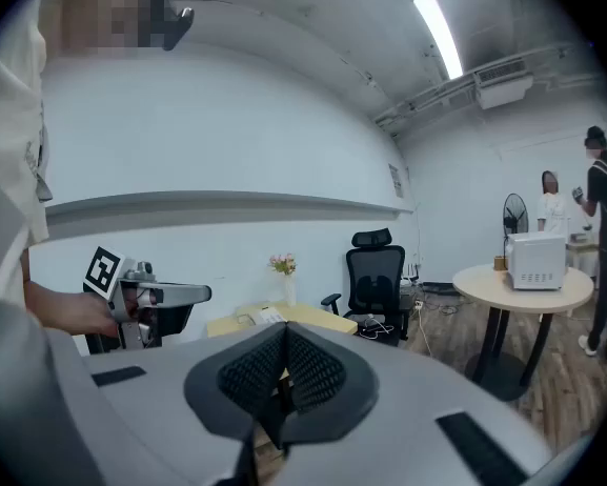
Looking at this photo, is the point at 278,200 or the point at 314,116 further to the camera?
the point at 314,116

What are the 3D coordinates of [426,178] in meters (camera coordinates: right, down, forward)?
(2.344, -1.225, 2.533)

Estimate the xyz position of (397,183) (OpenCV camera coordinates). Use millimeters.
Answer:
(1559, -984, 2388)

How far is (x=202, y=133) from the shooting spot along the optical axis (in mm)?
754

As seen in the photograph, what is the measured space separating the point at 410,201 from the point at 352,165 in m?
1.836

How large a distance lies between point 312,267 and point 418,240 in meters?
2.663

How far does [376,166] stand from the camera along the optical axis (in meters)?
1.991

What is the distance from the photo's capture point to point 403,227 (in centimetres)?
266.0

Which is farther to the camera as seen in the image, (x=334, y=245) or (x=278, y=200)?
(x=334, y=245)

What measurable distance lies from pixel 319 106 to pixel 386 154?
149.9 cm

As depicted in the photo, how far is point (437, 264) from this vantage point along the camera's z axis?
2.549 m

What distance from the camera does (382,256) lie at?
1324 millimetres

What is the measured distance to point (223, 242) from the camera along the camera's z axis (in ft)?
3.085

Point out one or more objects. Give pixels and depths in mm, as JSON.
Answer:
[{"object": "desk", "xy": [305, 315], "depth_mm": 849}]

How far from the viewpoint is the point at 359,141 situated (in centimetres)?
183.2

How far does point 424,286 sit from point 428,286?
81 millimetres

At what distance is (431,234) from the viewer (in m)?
2.601

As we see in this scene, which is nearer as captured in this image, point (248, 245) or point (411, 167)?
point (248, 245)
